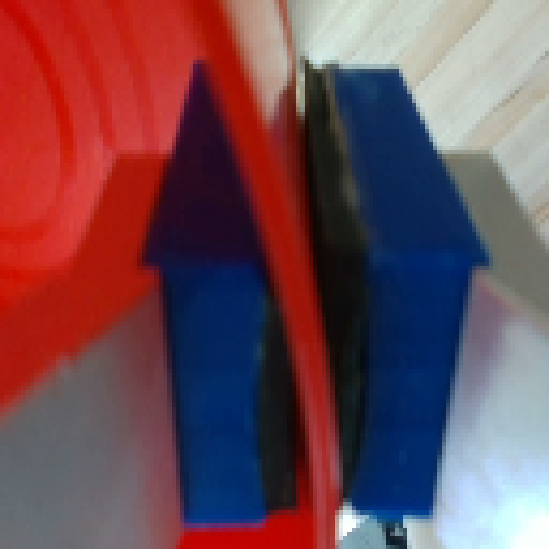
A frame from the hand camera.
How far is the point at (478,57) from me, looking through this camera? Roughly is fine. 549 millimetres.
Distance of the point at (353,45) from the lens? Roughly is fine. 550 millimetres.
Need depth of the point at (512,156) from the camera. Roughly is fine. 590 millimetres.
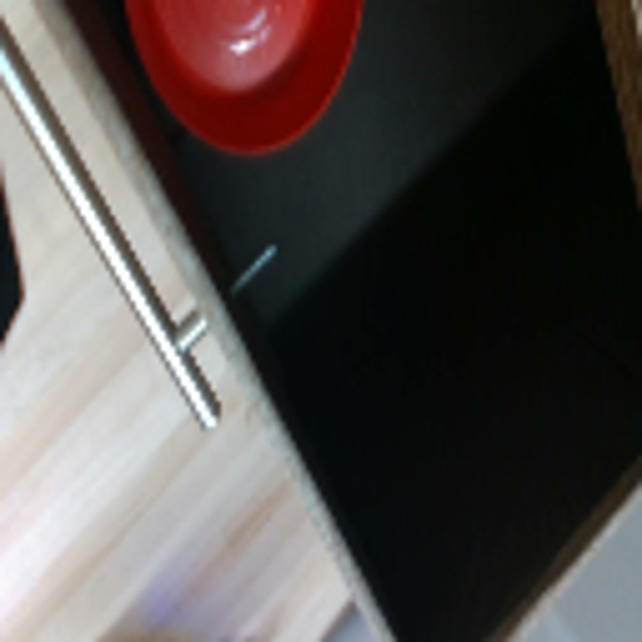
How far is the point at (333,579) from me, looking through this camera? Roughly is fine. 720 millimetres.
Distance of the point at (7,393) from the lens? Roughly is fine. 562 millimetres.
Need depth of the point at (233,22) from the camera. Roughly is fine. 327 millimetres.
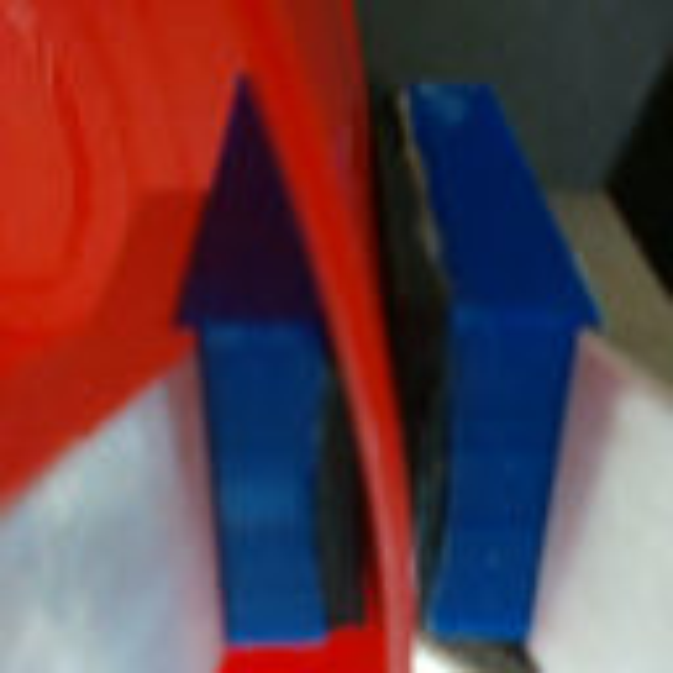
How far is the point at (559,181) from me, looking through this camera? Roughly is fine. 304 millimetres.
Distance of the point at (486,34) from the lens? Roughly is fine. 281 millimetres.
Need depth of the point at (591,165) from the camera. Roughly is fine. 300 millimetres.
